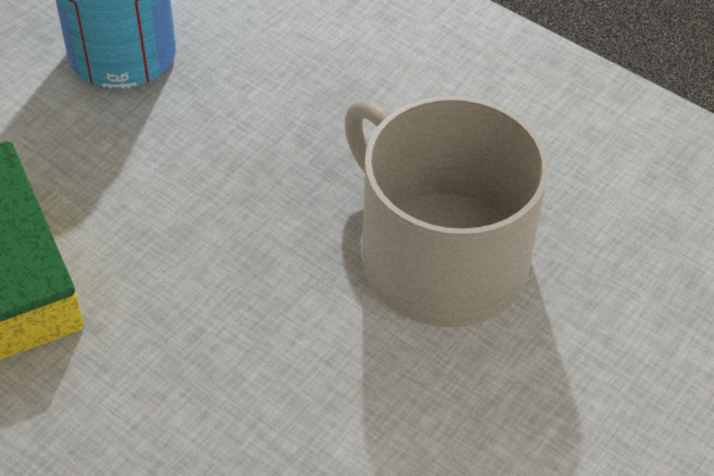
Query: Measure the straight-line distance from point (19, 195) to the mug at (451, 188).
Result: 9.2 in
Query: What distance is point (631, 406) from the camera at?
Result: 26.2 in
Query: distance from camera to the mug at (451, 188)?
Result: 29.1 in
Query: I'd like the distance from the camera to point (19, 195).
Result: 27.4 in
Query: Estimate depth: point (381, 165).
Result: 27.4 in
